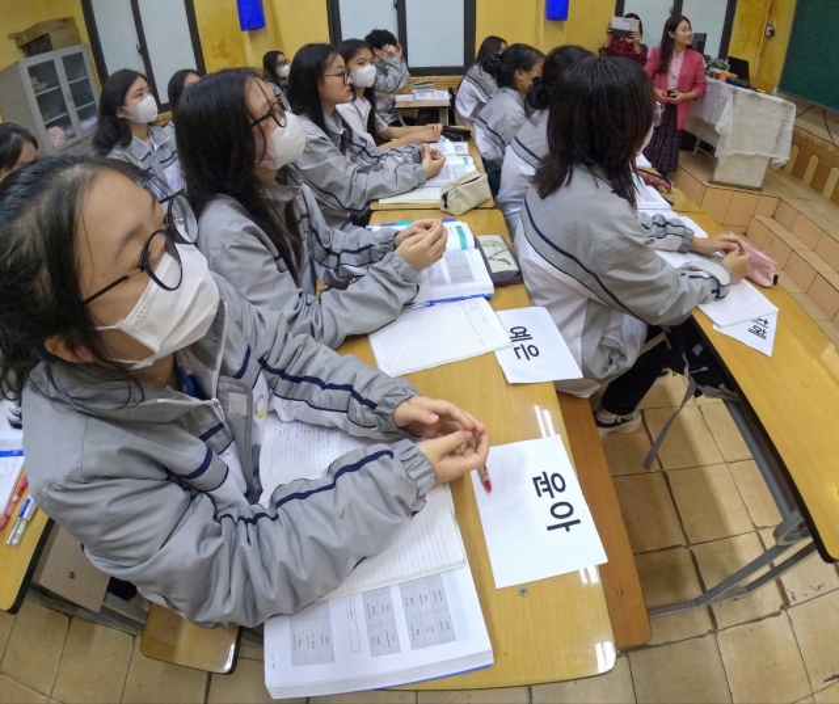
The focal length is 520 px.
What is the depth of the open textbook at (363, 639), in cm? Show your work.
Edges: (264, 668), (482, 615)
True size ≈ 31.3 cm
Size in the image = √((482 - 264)² + (668 - 615)²) = 224 px
Distance = focal length × true size / size in the image = 520 × 31.3 / 224 = 72.7 cm
